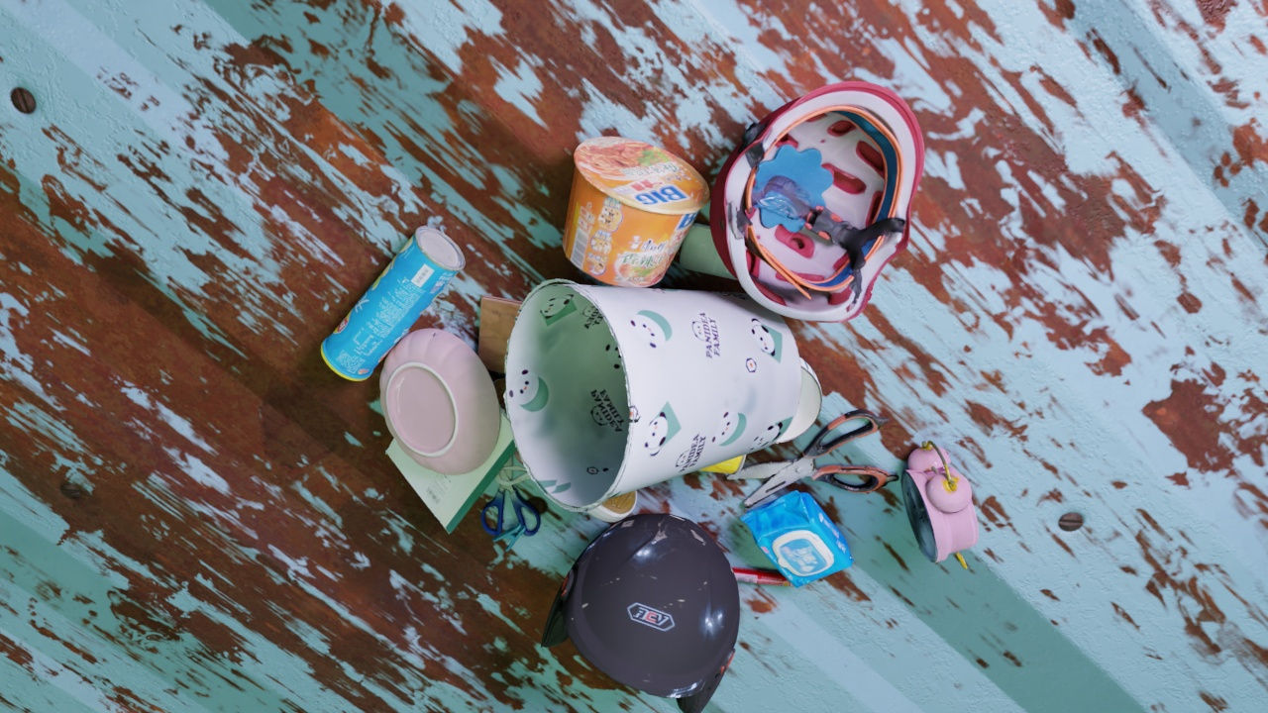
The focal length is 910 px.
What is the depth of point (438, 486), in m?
1.164
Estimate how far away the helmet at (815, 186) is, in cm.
95.1
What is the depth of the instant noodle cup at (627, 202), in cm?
98.5
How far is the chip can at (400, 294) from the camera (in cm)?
110.5
